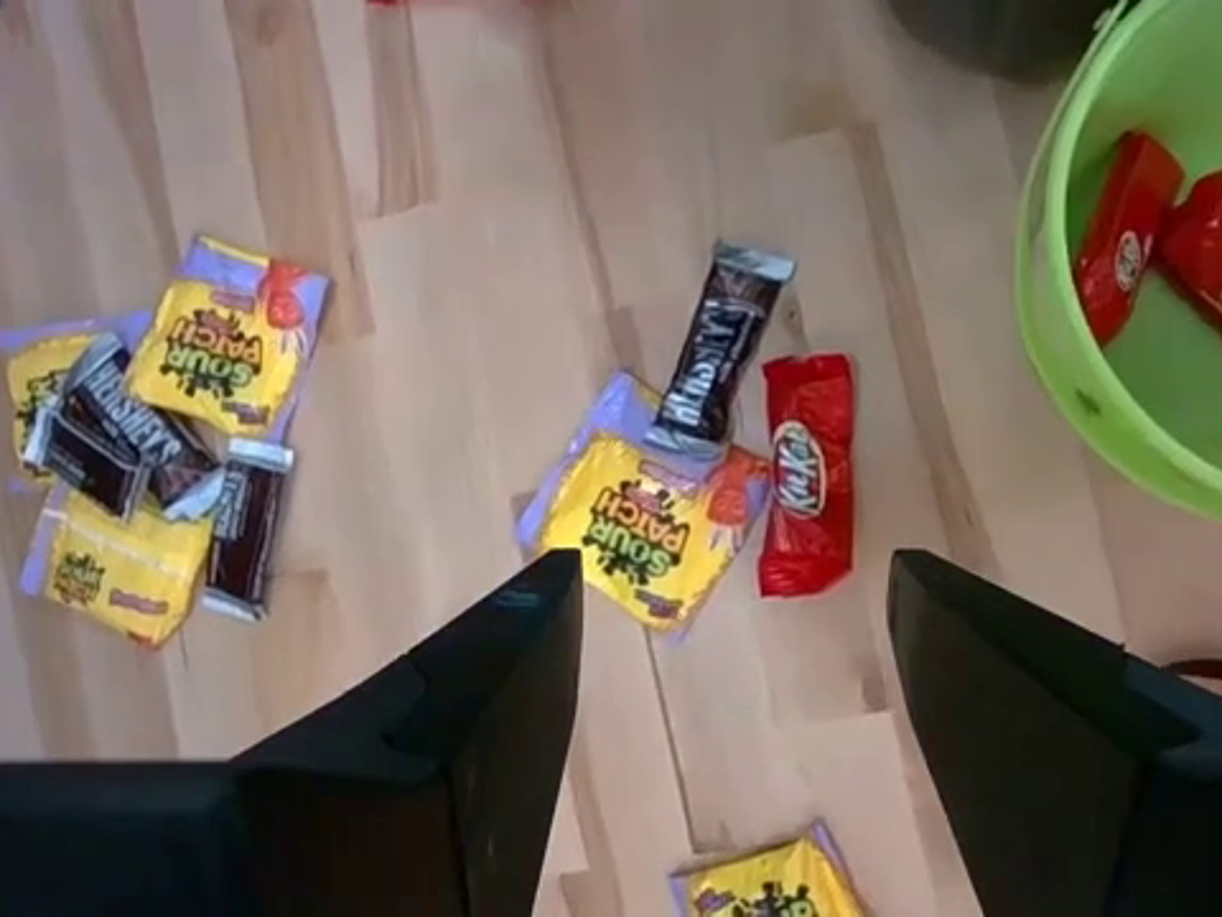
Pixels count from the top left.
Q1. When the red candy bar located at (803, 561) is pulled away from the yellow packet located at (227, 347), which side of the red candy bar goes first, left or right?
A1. right

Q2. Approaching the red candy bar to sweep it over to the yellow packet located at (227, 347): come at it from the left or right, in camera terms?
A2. right

